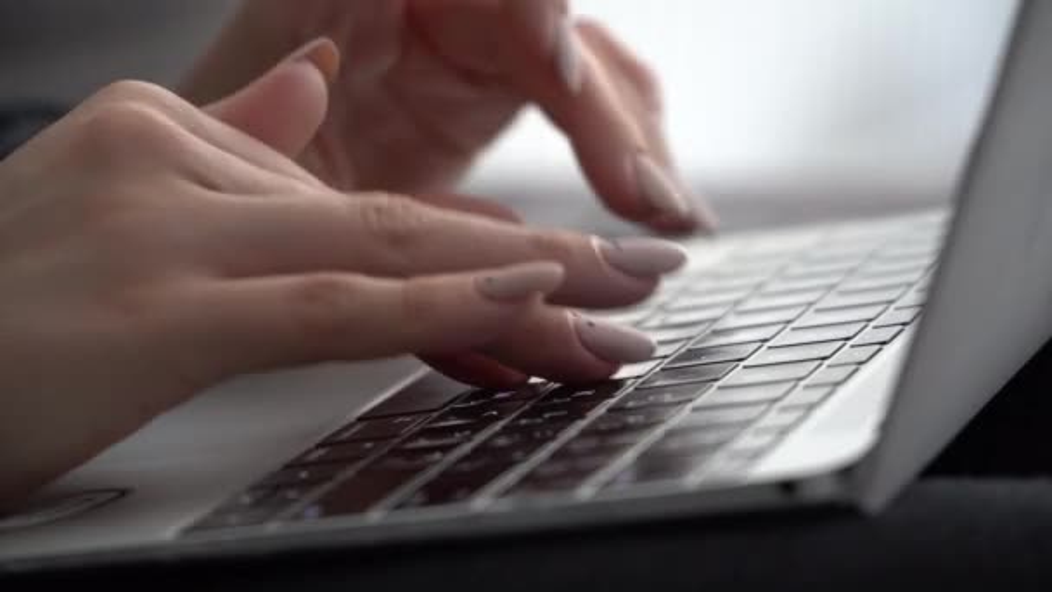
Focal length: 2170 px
- farther one between the point at (303, 25) and the laptop keyboard at (647, 409): the point at (303, 25)
- the point at (106, 248) depth from viewpoint: 47 cm
- the point at (1004, 449) camera distance: 47 cm
- the point at (161, 163) z distance from camera: 49 cm
- distance the laptop keyboard at (647, 409) to the point at (1004, 449): 8 cm
